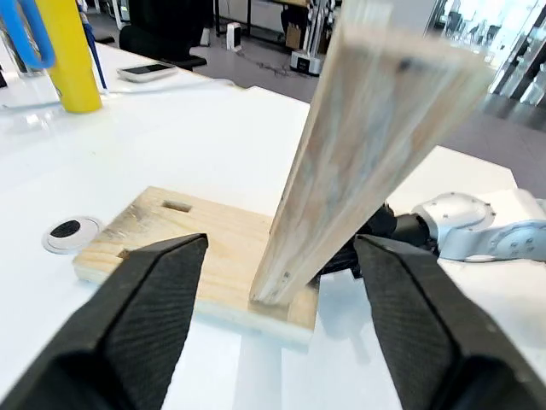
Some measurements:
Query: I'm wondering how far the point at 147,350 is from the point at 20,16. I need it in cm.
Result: approximately 57.4 centimeters
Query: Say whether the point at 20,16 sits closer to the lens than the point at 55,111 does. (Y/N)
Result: Y
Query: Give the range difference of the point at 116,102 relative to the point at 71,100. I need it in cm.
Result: approximately 8.1 centimeters
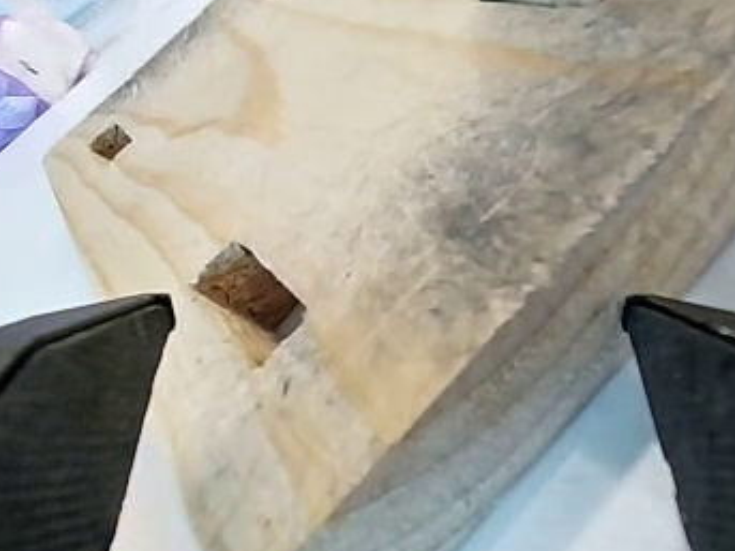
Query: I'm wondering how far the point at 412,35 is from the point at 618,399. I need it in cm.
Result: approximately 10.3 centimeters
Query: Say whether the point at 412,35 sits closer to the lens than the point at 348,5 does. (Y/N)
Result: Y
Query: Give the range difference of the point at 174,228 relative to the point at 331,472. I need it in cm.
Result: approximately 7.4 centimeters
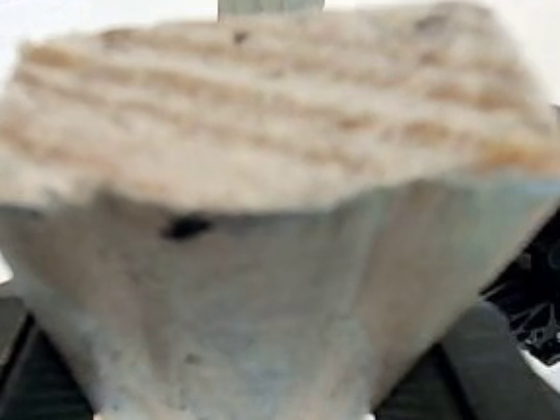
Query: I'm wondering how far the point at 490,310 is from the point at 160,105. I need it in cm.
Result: approximately 4.6 centimeters
